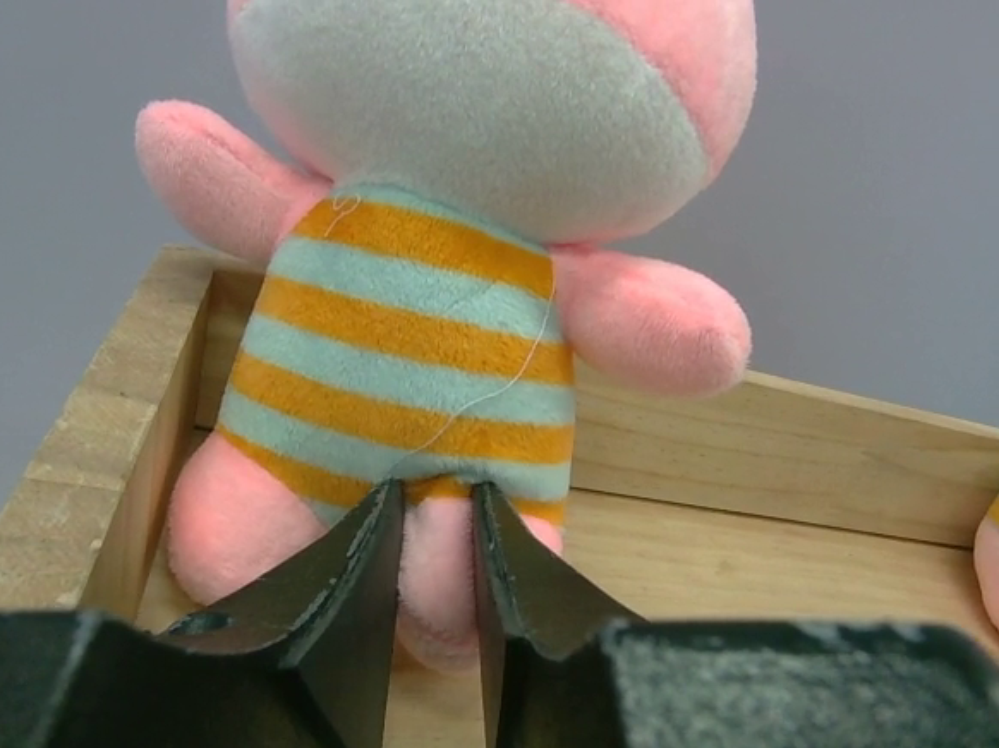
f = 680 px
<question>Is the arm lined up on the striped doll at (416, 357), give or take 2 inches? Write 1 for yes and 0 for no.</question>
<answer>1</answer>
